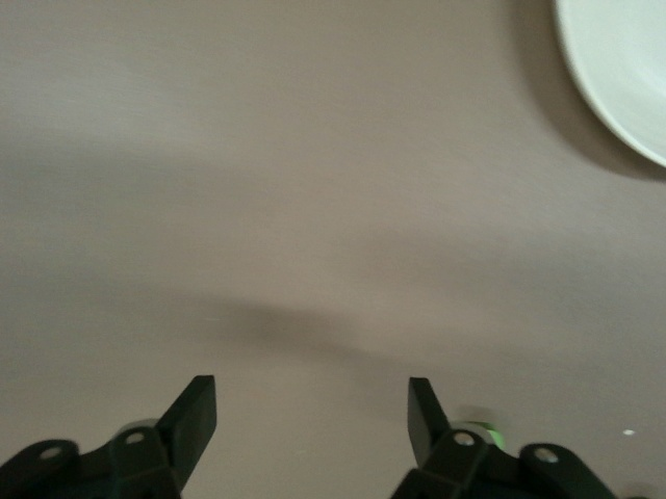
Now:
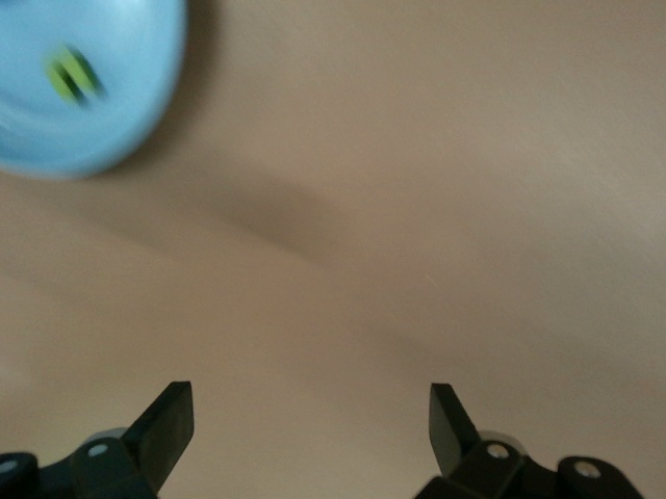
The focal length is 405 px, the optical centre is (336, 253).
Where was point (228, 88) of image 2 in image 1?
out of view
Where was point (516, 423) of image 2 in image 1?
[390, 471]
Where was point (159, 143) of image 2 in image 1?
out of view
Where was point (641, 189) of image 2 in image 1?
[398, 161]
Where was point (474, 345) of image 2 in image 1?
[300, 387]
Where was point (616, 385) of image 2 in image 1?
[479, 388]
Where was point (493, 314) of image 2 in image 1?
[305, 343]
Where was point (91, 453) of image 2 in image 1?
on the gripper
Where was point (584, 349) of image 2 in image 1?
[424, 356]
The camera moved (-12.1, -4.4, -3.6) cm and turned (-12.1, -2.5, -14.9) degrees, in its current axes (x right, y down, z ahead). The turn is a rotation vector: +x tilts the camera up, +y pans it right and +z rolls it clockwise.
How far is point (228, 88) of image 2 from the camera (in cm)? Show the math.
Match in image 1: out of view, so can't triangulate
Depth by eye ≈ 23.9 cm
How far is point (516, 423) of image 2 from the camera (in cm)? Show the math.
Match in image 1: (390, 471)
Lens distortion: small
Corrected for the turn = (390, 471) rotated by (12.1, 2.5, 14.9) degrees = (360, 380)
Parallax in x = 360 − 516 = -156 px
Pixels from centre = 360 − 336 = 24 px
Depth = (focal length × move right − pixels from centre × move ahead) / parallax = (405 × (-12.1) − 24 × (-3.6)) / (-156) = (-4900.5 − (-86.4)) / (-156) = -4814.1 / (-156) = 30.9 cm
